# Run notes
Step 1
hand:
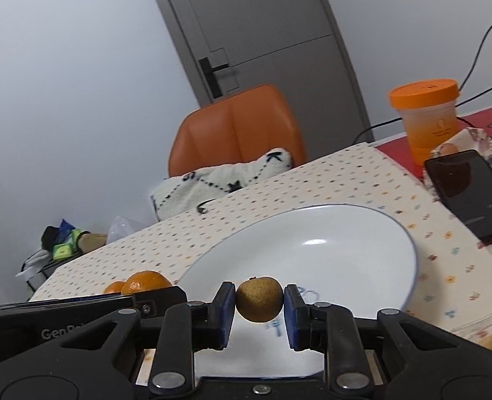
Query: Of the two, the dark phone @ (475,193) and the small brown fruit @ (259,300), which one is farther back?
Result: It would be the dark phone.
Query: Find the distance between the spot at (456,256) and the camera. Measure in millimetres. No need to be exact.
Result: Maybe 208 mm.
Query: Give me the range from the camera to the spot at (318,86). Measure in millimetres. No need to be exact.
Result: 1679 mm from the camera.
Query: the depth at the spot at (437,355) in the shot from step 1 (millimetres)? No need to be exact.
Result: Looks like 56 mm.
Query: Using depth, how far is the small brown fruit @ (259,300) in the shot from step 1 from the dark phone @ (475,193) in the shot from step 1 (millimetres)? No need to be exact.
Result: approx 260 mm
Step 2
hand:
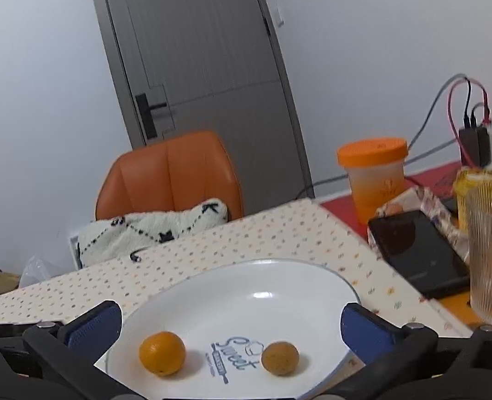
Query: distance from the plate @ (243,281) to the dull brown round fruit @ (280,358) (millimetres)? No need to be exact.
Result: The distance is about 124 mm.
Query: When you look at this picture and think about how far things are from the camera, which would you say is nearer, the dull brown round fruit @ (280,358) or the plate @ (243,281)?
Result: The dull brown round fruit is closer to the camera.
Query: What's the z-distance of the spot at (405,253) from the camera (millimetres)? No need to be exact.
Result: Somewhere near 331 mm.
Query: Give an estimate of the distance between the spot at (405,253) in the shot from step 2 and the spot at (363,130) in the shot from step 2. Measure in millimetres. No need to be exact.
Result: I get 1022 mm.
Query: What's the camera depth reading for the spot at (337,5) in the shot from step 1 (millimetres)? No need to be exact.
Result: Roughly 1399 mm from the viewpoint.
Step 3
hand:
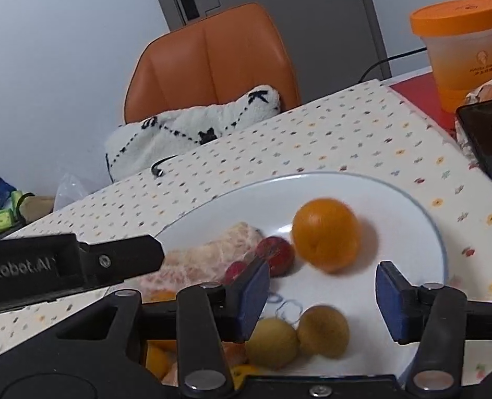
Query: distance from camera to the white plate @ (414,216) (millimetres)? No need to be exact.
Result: The depth is 194 mm.
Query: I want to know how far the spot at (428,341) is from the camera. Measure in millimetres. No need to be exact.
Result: The depth is 67 mm.
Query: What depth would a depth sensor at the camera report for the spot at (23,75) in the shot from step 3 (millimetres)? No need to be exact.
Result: Maybe 1599 mm.
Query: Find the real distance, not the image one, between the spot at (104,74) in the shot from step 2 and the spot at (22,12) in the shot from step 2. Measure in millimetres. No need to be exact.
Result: Somewhere around 665 mm.
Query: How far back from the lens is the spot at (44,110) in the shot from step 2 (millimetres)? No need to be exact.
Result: Maybe 1563 mm.
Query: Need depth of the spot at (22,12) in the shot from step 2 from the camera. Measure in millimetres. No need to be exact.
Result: Estimated at 1403 mm.
